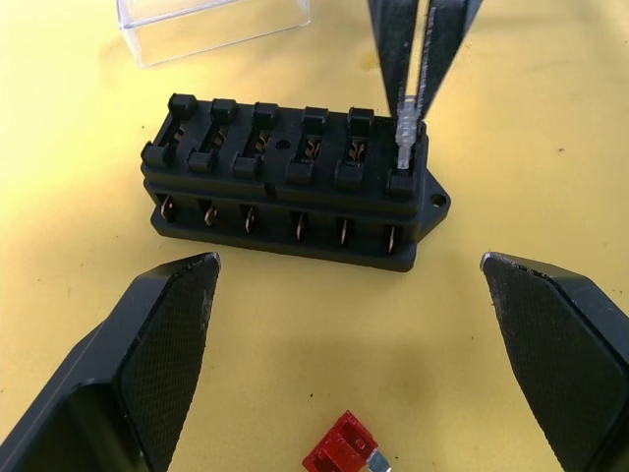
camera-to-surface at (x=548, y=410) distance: 0.073 meters
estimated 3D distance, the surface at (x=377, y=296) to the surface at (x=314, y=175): 0.049 meters
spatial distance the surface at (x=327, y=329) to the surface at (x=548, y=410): 0.073 meters
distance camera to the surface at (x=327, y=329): 0.134 meters
